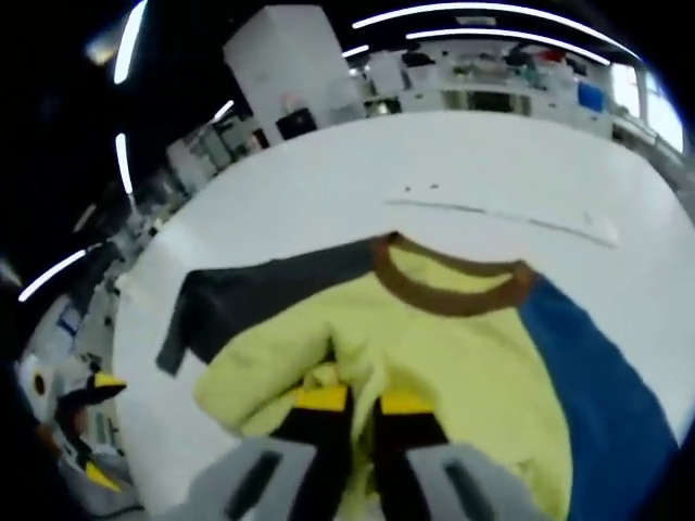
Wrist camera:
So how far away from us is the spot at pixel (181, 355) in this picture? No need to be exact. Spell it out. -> twenty-two centimetres
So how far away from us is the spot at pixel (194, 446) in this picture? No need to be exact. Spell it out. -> fourteen centimetres
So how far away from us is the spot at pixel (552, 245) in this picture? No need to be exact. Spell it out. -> sixteen centimetres
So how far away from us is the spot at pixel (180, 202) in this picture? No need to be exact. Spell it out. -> four hundred three centimetres
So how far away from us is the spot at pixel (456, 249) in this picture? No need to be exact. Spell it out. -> nineteen centimetres
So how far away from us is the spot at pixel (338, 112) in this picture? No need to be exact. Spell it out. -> two hundred seven centimetres
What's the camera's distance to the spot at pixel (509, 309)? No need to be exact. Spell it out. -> thirteen centimetres
